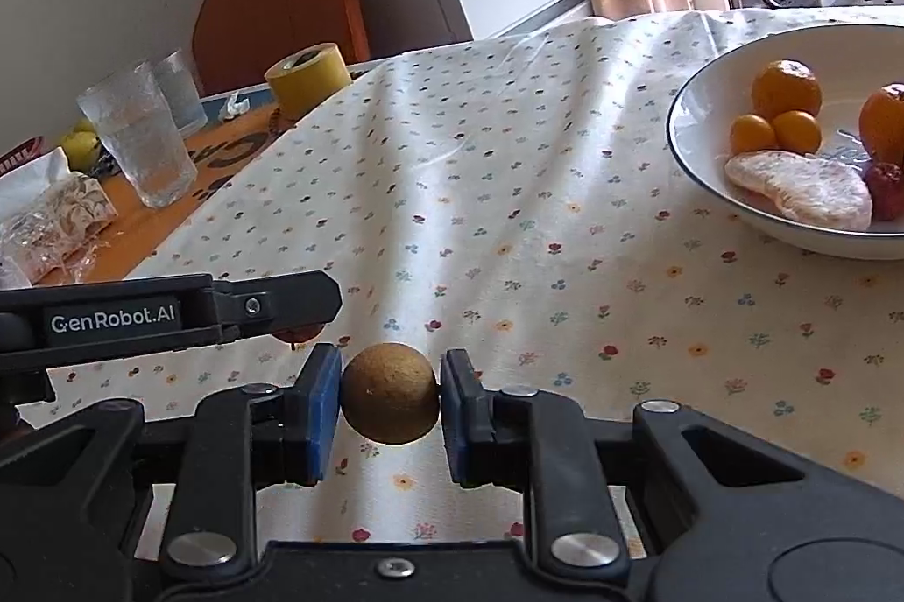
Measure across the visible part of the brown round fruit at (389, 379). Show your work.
Physical size ≈ 2.0 cm
Edges: (389, 343), (389, 444)
Size in the image = 444 - 343 = 101 px
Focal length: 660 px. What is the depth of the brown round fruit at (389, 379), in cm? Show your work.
Depth = focal length * physical size / size in the image = 660 * 2.0 / 101 = 13.1 cm
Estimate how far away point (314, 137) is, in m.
0.560
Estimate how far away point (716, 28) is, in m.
0.470
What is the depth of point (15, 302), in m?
0.130
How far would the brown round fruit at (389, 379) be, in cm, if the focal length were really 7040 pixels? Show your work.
Depth = focal length * physical size / size in the image = 7040 * 2.0 / 101 = 139.4 cm
